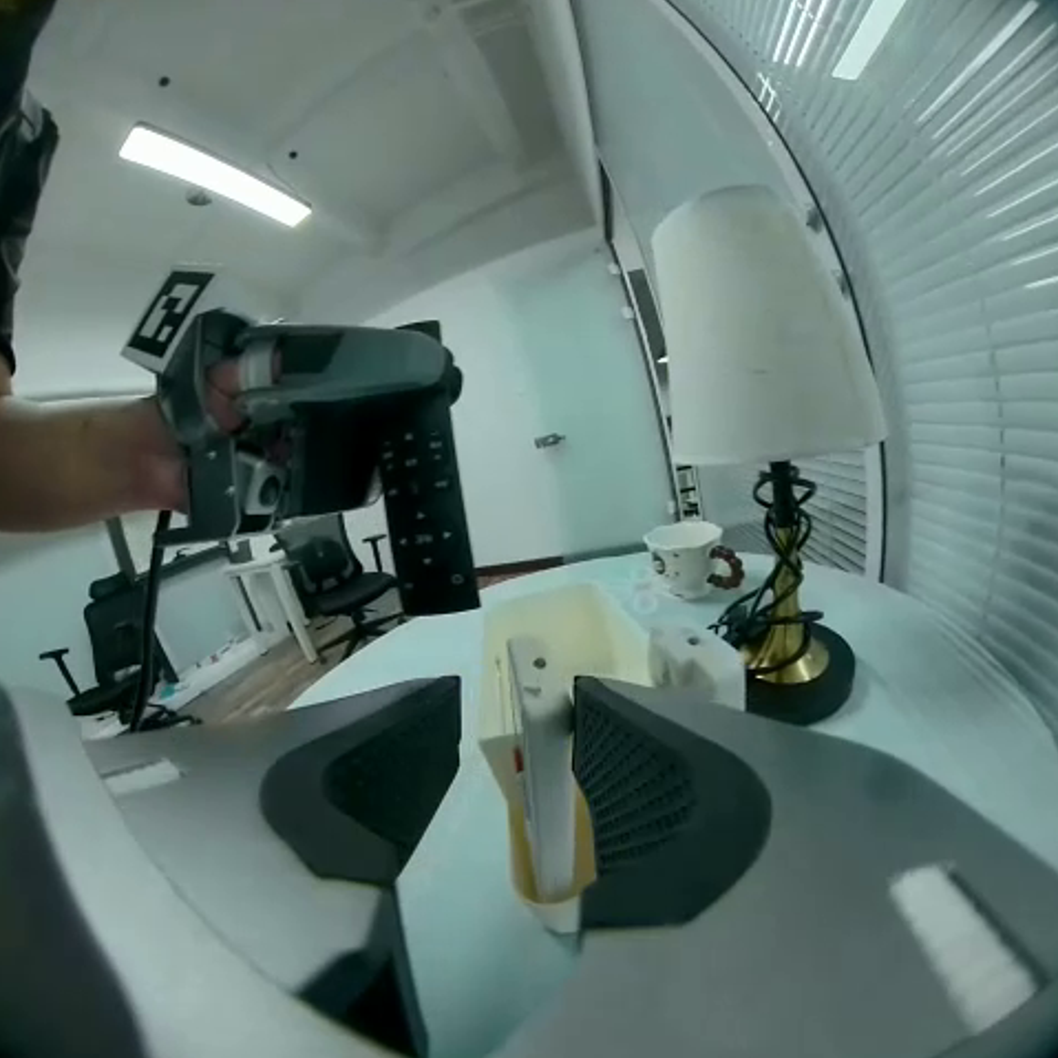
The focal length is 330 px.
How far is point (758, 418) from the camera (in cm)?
16.5
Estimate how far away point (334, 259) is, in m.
2.516
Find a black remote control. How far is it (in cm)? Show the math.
Position in the image: (422, 493)
Opposite edges: (411, 412), (440, 613)
Size in pixels = √((440 - 411)² + (613 - 412)²) = 203 px
Actual size ≈ 10.3 cm
Depth = focal length · actual size / size in pixels = 330 · 10.3 / 203 = 16.7 cm
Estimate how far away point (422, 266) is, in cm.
236.8
